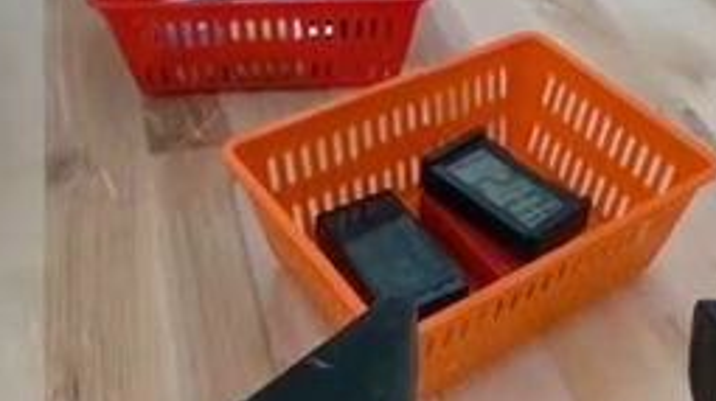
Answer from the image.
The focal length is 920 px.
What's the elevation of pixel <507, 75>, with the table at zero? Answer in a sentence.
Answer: Pixel <507, 75> is 43 millimeters above the table.
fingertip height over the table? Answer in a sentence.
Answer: The fingertips are 187 millimeters off the table.
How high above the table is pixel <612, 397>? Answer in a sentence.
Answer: Pixel <612, 397> is 0 millimeters above the table.
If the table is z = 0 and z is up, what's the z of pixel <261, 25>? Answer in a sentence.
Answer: Relative to the table, the height of pixel <261, 25> is 42 millimeters.
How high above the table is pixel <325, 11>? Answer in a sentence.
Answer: Measured up from the table, pixel <325, 11> is at 50 millimeters.
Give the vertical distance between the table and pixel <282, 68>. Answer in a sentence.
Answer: Pixel <282, 68> is 16 millimeters above the table.
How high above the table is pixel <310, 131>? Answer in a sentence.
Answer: Measured up from the table, pixel <310, 131> is at 52 millimeters.
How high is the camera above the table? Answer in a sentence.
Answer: The camera is 272 millimeters above the table.
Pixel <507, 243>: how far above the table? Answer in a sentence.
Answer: Relative to the table, the height of pixel <507, 243> is 26 millimeters.
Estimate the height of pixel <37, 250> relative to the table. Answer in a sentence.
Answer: Relative to the table, the height of pixel <37, 250> is 0 millimeters.
